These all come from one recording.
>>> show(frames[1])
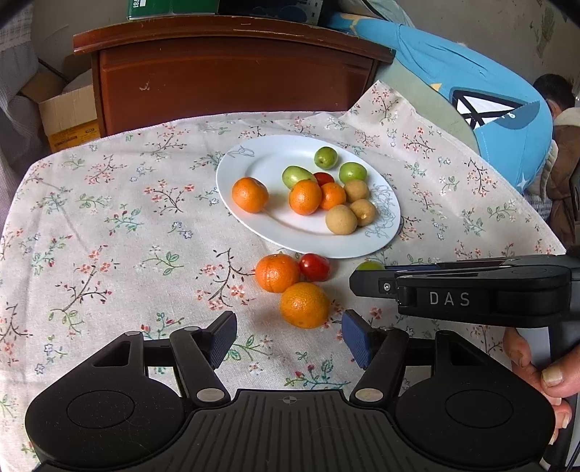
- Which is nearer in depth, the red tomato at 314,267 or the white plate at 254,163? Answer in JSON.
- {"estimate": "red tomato"}
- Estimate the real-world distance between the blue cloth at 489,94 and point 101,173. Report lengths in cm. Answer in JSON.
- {"estimate_cm": 50.9}
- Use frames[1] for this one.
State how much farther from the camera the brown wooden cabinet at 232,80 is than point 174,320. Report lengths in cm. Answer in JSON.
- {"estimate_cm": 15.1}
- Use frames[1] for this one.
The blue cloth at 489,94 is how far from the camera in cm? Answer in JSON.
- {"estimate_cm": 24.6}
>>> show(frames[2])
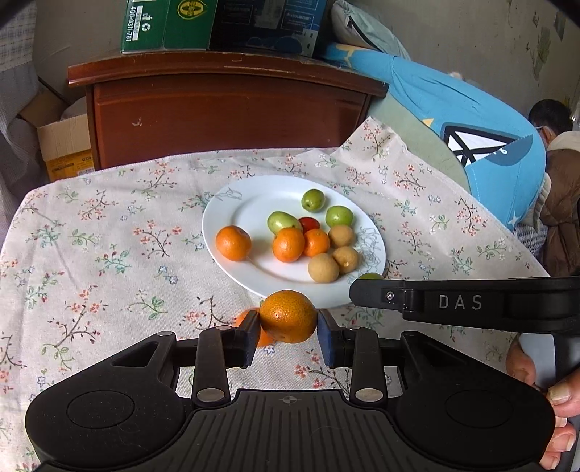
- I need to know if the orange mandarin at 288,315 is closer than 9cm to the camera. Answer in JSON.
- {"estimate": false}
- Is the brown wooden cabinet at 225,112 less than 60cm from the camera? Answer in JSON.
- {"estimate": true}
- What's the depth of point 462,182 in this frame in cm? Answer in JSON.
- {"estimate_cm": 31.5}
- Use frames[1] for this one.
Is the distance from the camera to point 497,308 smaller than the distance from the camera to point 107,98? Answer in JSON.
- {"estimate": true}
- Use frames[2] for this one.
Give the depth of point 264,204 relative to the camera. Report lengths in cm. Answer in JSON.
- {"estimate_cm": 32.6}
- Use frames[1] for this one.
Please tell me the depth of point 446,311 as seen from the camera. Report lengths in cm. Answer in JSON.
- {"estimate_cm": 10.3}
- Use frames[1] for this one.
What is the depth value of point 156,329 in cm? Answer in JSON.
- {"estimate_cm": 16.5}
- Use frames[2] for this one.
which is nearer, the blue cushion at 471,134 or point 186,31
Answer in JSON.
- {"estimate": "point 186,31"}
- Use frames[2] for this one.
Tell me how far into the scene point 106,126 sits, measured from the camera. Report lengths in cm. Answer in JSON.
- {"estimate_cm": 27.4}
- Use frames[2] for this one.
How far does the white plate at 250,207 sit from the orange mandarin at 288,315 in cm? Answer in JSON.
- {"estimate_cm": 20.1}
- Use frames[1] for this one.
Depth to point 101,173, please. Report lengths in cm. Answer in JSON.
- {"estimate_cm": 25.5}
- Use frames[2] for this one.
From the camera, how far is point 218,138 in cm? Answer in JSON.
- {"estimate_cm": 37.3}
